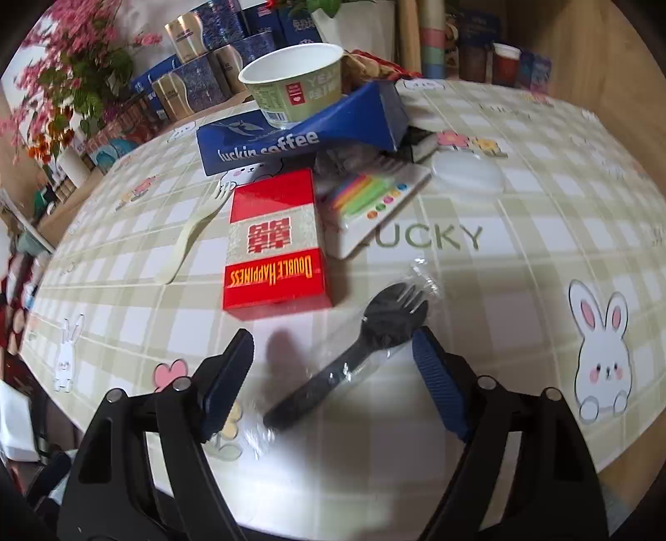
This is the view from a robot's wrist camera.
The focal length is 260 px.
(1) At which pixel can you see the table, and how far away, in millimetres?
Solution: (x=520, y=266), 132 millimetres
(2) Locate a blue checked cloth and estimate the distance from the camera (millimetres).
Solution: I can't see the blue checked cloth here.
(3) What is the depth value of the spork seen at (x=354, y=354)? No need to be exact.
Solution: Approx. 124 millimetres.
